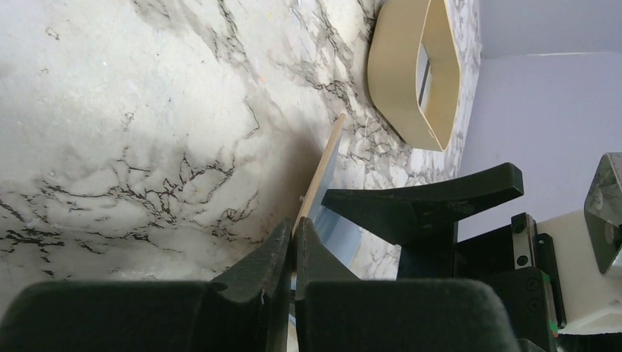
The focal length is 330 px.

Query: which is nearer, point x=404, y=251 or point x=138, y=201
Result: Point x=138, y=201, I think.
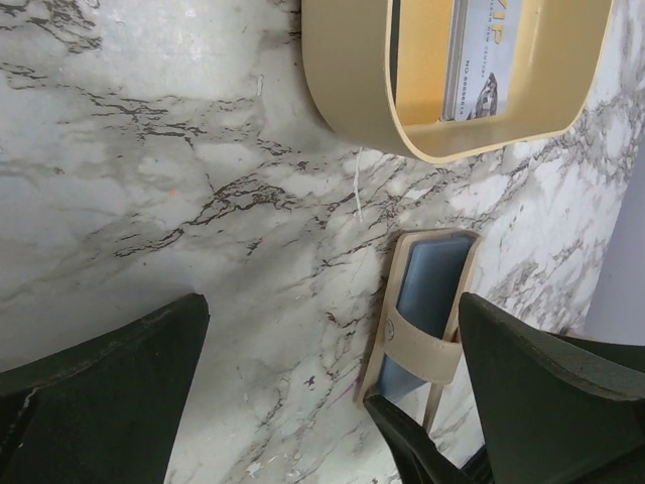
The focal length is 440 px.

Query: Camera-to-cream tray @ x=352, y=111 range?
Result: The camera is 14.2 cm from the cream tray @ x=352, y=111.
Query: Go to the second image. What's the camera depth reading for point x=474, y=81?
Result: It's 21.1 cm away.
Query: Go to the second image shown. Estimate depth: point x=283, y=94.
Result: The camera is 15.3 cm from point x=283, y=94.
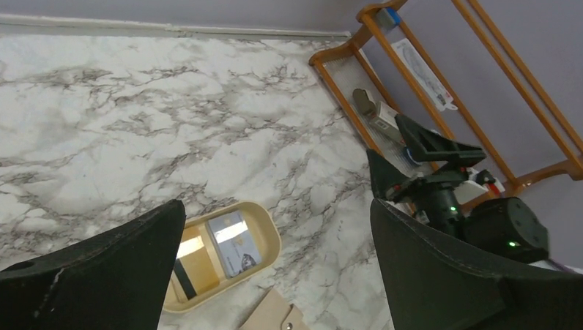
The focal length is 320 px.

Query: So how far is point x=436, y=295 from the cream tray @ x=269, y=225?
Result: It's about 41.2 cm.
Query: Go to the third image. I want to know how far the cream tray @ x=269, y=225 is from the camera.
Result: Roughly 48.5 cm.
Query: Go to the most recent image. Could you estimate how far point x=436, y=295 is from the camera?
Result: I'd estimate 8.3 cm.
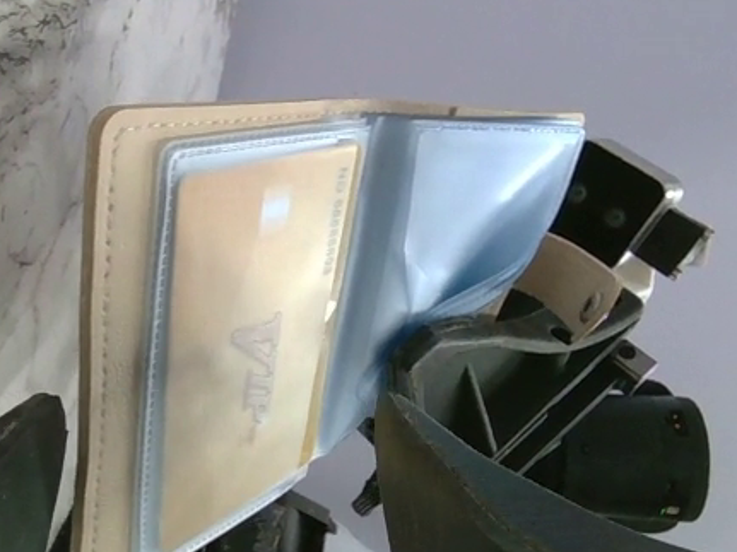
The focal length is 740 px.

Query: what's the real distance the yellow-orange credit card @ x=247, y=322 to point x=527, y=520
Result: They're about 8.8 cm apart.
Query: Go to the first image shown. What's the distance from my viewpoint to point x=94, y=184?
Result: About 11.0 cm from the camera.
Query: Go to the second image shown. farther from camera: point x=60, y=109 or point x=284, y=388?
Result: Point x=284, y=388.
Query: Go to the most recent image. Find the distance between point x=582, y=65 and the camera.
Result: The camera is 69.3 cm from point x=582, y=65.
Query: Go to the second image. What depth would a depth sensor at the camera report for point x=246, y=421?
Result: Estimated at 19.0 cm.
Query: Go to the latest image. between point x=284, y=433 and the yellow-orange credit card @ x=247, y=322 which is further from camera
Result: It would be point x=284, y=433.
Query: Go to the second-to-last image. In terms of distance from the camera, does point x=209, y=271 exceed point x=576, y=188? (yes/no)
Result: no
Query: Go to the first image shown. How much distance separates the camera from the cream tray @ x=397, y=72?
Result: 24.8 cm, roughly.
